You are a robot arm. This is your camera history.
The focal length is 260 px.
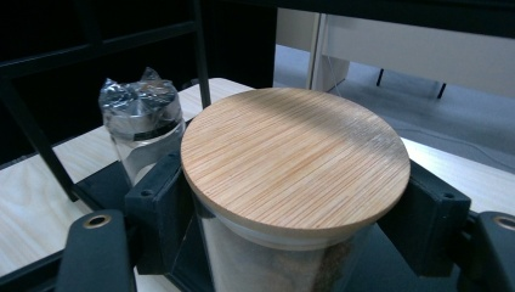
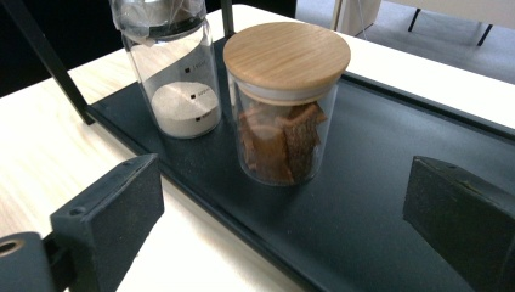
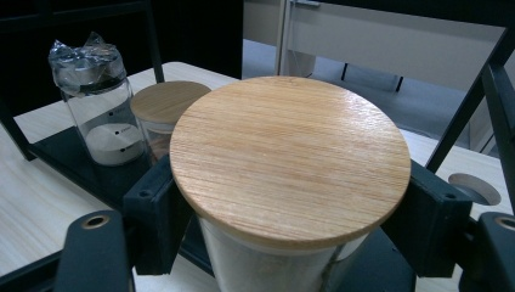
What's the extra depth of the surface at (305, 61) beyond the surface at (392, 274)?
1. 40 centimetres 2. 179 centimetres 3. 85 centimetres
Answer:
2
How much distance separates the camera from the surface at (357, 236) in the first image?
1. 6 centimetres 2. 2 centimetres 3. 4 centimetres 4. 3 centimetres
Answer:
1
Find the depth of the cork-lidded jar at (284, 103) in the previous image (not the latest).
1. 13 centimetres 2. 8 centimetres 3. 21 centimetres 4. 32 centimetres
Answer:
1
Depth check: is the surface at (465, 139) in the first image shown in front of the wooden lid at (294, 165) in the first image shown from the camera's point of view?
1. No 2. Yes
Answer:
1
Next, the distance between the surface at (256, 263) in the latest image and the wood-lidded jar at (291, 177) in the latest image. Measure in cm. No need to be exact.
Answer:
2 centimetres
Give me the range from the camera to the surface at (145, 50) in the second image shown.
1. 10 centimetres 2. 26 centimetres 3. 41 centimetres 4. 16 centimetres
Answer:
4
